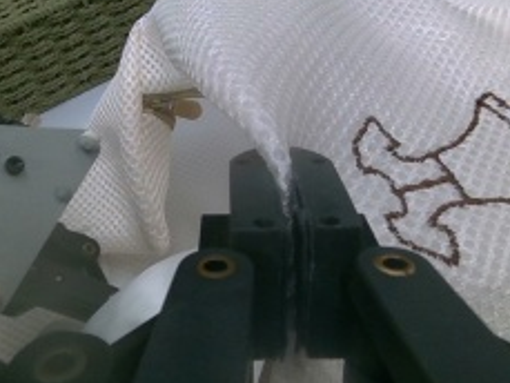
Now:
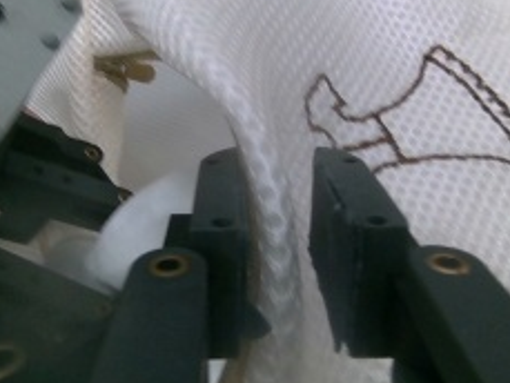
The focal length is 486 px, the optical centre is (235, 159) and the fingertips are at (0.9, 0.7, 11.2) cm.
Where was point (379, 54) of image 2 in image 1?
[432, 96]
